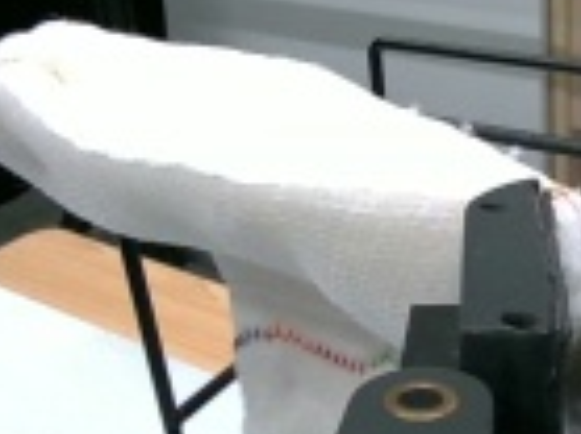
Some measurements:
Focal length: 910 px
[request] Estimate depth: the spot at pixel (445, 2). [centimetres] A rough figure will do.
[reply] The z-distance from the camera to the spot at pixel (445, 2) is 155cm.
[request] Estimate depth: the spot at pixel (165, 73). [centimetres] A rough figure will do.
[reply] The z-distance from the camera to the spot at pixel (165, 73) is 18cm.
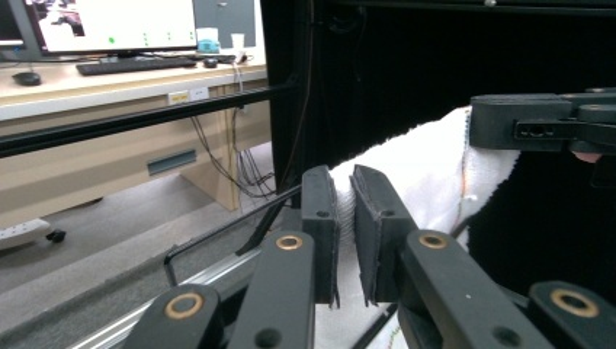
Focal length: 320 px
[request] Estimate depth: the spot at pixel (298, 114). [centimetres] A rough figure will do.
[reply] The z-distance from the camera to the spot at pixel (298, 114) is 131cm.
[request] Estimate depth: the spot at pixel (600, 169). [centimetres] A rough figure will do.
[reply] The z-distance from the camera to the spot at pixel (600, 169) is 16cm.
